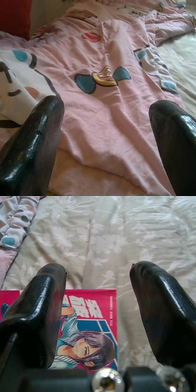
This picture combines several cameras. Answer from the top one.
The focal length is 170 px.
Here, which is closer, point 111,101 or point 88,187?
point 88,187

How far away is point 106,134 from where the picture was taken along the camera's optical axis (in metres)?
0.260

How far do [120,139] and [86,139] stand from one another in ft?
0.188

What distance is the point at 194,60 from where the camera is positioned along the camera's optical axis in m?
0.568

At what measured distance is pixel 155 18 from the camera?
67.0 cm

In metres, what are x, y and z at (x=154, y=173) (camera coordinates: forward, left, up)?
(0.228, -0.079, -0.105)

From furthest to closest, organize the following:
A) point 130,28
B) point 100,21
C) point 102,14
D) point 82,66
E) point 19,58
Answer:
1. point 102,14
2. point 100,21
3. point 130,28
4. point 82,66
5. point 19,58

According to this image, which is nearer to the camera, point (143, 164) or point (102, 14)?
point (143, 164)

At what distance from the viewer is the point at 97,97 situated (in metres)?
0.327

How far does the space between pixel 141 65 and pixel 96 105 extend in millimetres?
195

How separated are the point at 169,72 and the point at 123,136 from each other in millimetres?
300

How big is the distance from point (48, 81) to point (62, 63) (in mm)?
89

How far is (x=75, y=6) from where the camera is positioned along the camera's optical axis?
91.7cm

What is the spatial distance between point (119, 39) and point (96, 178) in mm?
384

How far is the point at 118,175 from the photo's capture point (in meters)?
0.221

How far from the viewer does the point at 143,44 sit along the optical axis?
0.510 m

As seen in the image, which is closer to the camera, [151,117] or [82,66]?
[151,117]

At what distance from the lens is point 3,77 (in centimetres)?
22.5

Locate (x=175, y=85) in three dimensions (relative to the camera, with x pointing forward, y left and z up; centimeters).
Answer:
(39.9, -18.6, 3.0)

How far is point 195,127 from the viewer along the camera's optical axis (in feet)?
0.216

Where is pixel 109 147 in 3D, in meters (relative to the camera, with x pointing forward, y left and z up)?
(0.239, -0.017, -0.072)

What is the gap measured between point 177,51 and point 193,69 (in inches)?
5.15

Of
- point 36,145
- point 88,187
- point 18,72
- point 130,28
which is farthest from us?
point 130,28
